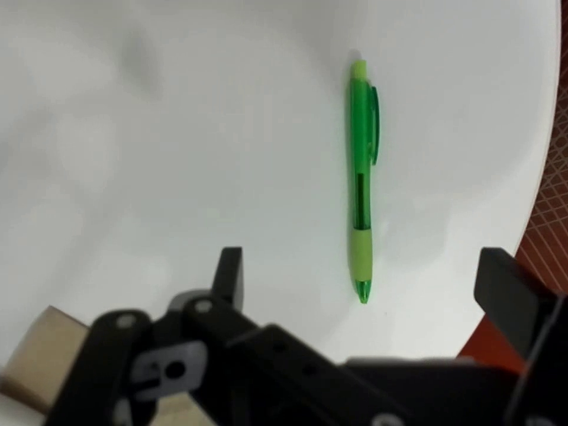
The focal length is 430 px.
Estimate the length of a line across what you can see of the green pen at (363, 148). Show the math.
Actual span ≈ 14.2 cm
Edge pixels: (363, 303), (364, 61)
Span in the image = √((364 - 363)² + (303 - 61)²) = 242 px
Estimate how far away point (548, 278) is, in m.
0.59
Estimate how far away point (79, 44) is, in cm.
21.6
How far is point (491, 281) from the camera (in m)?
0.15
